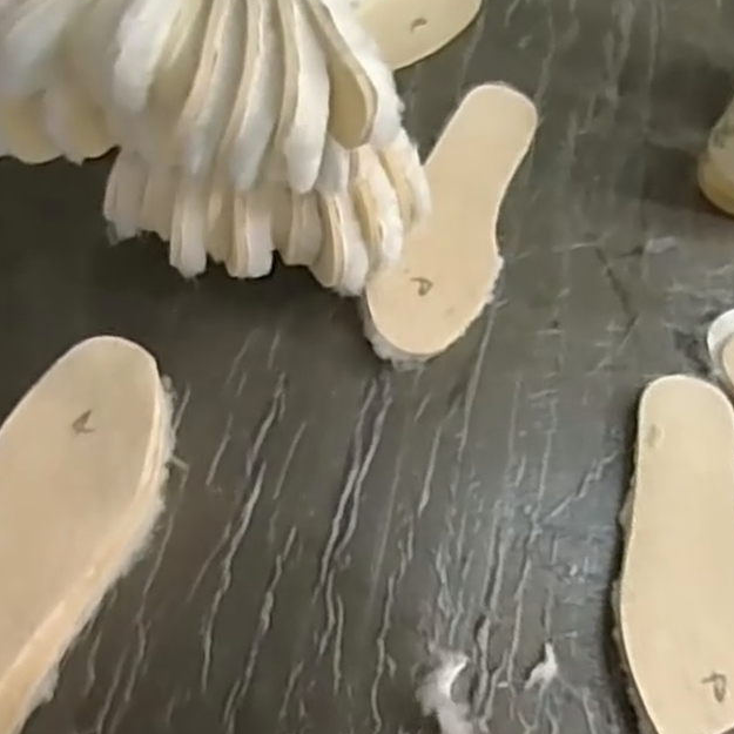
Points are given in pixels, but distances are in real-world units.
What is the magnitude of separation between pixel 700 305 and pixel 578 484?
174 millimetres

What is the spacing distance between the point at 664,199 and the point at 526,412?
0.222 m

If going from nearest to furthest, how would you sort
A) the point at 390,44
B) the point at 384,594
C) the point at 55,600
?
1. the point at 55,600
2. the point at 384,594
3. the point at 390,44

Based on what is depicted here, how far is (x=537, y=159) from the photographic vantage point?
71.5cm

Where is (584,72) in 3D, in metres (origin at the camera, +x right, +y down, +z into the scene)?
(0.182, -0.249, 0.756)

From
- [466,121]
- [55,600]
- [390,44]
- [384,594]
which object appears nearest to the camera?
[55,600]

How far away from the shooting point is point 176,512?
1.849ft

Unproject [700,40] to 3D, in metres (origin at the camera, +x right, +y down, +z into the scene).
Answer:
(0.285, -0.281, 0.781)

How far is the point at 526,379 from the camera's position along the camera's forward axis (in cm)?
63.1

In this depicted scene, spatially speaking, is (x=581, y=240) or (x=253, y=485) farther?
(x=581, y=240)

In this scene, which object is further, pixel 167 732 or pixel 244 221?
pixel 244 221

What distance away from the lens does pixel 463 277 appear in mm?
643

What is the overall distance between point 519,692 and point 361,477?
16.0cm

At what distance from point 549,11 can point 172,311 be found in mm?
438

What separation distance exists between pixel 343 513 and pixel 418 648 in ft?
0.310

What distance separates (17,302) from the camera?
0.613m

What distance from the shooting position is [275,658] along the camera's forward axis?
53.1 centimetres

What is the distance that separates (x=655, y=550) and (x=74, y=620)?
34.8 centimetres

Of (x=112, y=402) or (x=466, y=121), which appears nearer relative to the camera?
(x=112, y=402)

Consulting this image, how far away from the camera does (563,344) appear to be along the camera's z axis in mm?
647

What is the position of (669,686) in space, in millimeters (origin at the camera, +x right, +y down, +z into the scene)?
(170, 181, 525)

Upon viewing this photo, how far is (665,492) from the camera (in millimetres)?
578

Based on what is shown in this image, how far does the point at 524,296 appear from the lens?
0.663 m
